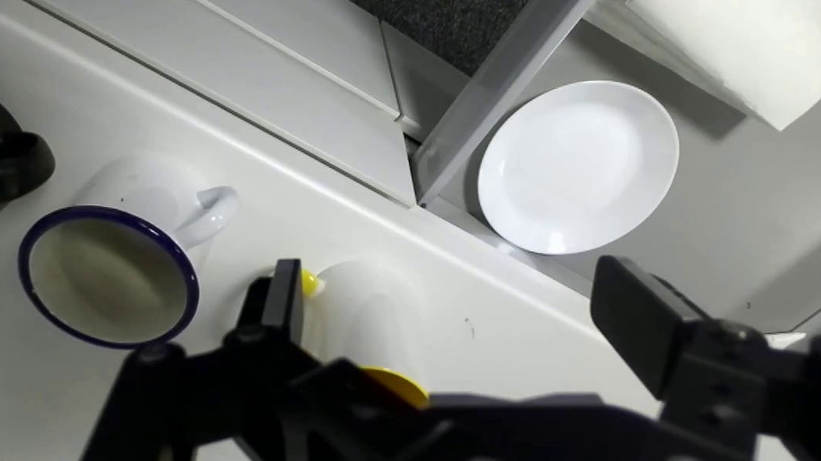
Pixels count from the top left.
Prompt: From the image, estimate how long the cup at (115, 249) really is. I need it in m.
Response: 0.112

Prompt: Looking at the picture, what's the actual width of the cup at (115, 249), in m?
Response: 0.078

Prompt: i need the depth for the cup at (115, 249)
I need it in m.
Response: 0.349

